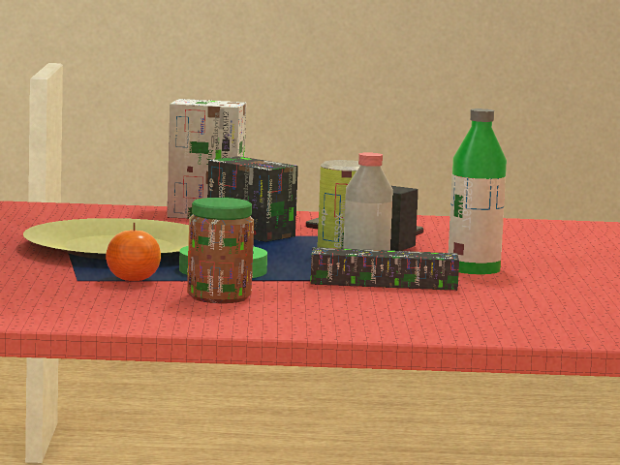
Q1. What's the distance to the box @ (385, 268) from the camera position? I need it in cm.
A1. approx. 240 centimetres

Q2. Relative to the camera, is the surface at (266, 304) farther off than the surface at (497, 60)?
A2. no

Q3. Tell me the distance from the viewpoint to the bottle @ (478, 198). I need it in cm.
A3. approx. 249 centimetres

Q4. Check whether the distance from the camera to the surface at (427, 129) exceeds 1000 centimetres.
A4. no

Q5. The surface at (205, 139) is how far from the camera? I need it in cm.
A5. approx. 280 centimetres

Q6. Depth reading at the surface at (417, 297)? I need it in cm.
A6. approx. 236 centimetres

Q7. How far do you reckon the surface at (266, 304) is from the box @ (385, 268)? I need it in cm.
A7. approx. 18 centimetres

